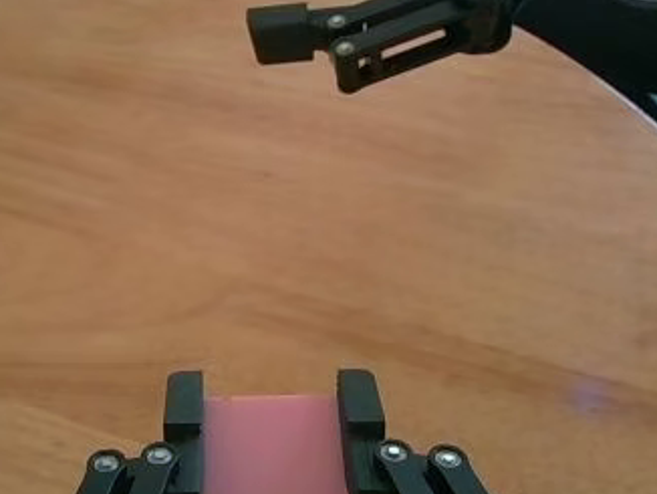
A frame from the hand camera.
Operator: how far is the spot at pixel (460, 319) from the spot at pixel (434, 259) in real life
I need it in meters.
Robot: About 0.029 meters
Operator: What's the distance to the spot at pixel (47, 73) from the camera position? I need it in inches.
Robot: About 14.8 inches
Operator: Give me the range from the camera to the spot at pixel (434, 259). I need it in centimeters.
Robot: About 32.8 centimeters
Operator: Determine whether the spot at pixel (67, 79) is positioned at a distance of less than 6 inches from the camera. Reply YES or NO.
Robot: NO
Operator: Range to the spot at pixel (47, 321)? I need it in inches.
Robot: About 11.6 inches
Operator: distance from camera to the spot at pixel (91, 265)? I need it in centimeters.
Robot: About 31.2 centimeters
